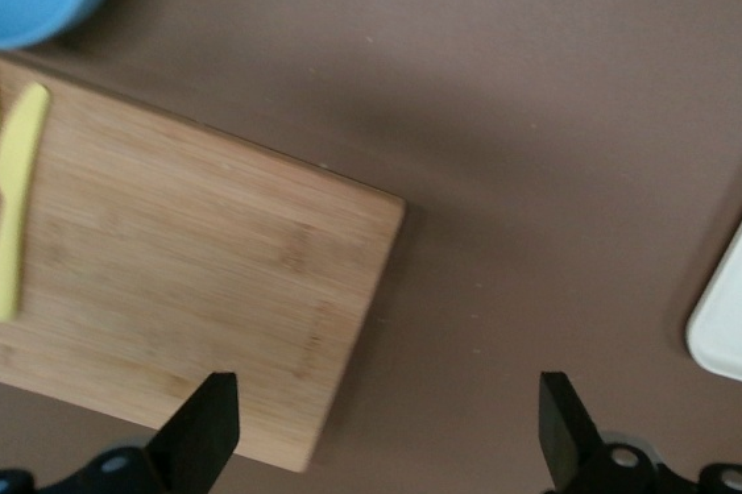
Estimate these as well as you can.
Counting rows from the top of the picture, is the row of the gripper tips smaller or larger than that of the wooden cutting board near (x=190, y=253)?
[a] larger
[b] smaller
a
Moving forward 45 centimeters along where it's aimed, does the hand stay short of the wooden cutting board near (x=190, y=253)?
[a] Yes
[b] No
b
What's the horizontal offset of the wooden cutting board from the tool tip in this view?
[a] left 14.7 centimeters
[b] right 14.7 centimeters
a
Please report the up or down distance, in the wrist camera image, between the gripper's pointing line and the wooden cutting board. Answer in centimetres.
Up 0.3 centimeters
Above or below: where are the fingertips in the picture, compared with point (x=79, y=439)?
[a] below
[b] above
b
